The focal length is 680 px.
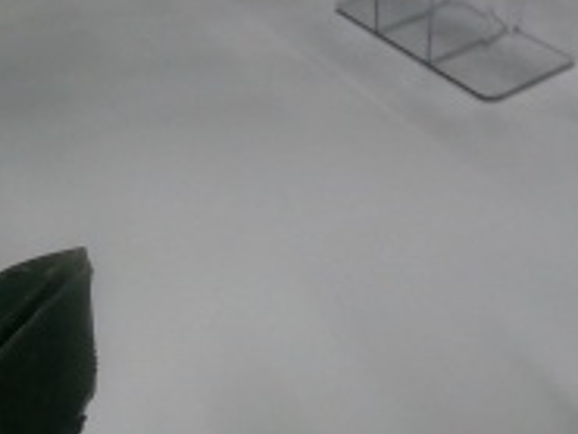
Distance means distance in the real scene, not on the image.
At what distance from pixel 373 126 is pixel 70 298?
0.24 m

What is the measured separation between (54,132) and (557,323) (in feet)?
0.78

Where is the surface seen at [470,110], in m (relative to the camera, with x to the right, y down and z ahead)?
(0.082, -0.047, 0.309)

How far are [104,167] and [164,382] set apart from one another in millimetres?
122

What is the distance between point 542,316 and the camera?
221 mm

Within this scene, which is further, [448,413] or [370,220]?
[370,220]

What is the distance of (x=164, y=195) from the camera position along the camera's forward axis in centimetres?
28.4

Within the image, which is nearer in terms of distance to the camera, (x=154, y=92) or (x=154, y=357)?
(x=154, y=357)

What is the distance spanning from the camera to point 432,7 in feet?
1.04

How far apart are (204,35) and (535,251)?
22.4cm

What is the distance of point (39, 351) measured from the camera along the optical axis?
0.242 ft

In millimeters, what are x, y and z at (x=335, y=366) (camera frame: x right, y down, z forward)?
(15, 48, 214)

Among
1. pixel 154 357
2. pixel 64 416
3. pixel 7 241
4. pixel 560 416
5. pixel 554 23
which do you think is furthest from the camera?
pixel 554 23

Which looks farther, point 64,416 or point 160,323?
point 160,323

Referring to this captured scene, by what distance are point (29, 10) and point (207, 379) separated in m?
0.31

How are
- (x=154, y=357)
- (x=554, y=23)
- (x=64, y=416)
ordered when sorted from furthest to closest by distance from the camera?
(x=554, y=23), (x=154, y=357), (x=64, y=416)

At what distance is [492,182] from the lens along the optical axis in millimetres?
272

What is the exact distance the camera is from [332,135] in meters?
0.30

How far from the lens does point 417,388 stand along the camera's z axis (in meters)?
0.20

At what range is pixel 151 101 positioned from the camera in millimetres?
338

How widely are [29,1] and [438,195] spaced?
30.6cm

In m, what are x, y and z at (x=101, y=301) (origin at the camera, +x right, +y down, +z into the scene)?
(-0.067, 0.031, 0.243)

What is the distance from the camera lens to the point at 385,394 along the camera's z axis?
0.671 feet
